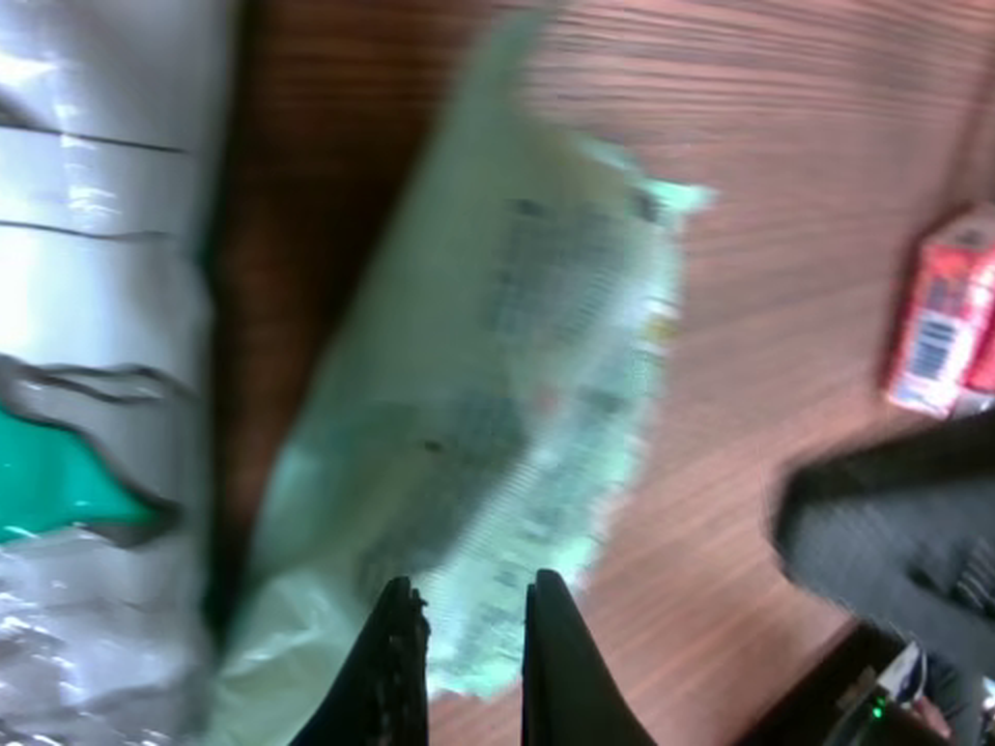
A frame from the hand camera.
1. I need the distance from the fingertips to the red packet near 969,251. I need it in centimetres.
around 24.4 centimetres
